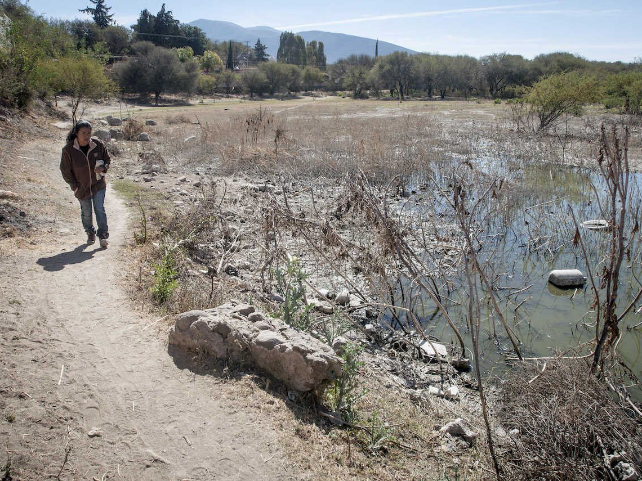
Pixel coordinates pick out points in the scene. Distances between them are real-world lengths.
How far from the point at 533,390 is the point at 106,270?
16.1 feet

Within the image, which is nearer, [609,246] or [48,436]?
[48,436]

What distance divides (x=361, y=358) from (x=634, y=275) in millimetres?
4732

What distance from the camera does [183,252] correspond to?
6.65 meters

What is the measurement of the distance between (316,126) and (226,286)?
49.5 feet

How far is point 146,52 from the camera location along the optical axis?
4692cm

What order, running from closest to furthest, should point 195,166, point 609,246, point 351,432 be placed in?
point 351,432
point 609,246
point 195,166

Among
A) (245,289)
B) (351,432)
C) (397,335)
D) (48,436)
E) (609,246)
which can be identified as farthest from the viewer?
(609,246)

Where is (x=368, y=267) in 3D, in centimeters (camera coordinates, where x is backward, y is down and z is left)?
(-593, 38, -65)

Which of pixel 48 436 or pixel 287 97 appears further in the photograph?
pixel 287 97

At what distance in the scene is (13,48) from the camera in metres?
16.7

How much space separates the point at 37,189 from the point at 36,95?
44.3ft

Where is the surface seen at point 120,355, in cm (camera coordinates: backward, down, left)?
(-374, 101, 176)

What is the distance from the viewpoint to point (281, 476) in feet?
9.33

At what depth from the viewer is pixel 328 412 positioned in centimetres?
357

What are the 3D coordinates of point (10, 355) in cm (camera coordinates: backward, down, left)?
(-344, 93, 251)

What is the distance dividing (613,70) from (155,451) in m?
63.7

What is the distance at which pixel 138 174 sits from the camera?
11.9 metres

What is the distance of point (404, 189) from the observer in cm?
1163

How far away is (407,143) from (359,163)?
469cm

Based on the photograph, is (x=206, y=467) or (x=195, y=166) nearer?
(x=206, y=467)

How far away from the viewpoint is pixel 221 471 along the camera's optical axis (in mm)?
2789

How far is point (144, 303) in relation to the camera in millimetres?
4692
